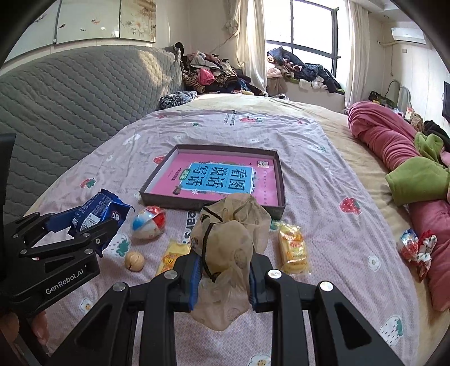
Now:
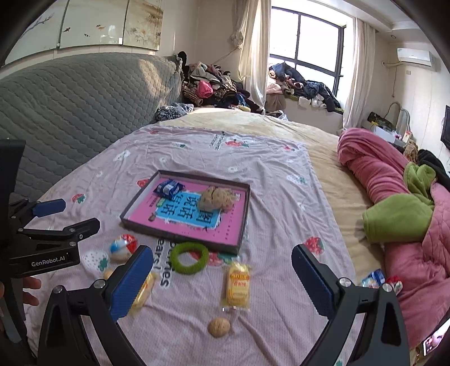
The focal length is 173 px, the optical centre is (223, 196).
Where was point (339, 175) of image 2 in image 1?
[354, 146]
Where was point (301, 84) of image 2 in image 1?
[300, 67]
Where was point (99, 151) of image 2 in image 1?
[106, 140]
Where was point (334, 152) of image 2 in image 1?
[344, 127]
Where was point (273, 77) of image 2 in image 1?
[272, 61]
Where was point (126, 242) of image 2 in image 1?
[151, 215]
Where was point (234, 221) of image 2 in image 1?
[270, 186]
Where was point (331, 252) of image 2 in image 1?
[367, 213]
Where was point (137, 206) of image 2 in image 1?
[158, 180]
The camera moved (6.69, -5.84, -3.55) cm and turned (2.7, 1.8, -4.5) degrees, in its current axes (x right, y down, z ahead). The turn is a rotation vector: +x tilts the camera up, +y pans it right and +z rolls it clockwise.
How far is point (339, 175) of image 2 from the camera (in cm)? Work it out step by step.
Same point in image 1: (354, 146)
Lens distortion: too large to triangulate
Depth ≈ 67.8 cm
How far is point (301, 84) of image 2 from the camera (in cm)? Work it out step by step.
Same point in image 1: (300, 67)
Lens distortion: too large to triangulate
Depth ≈ 214.9 cm
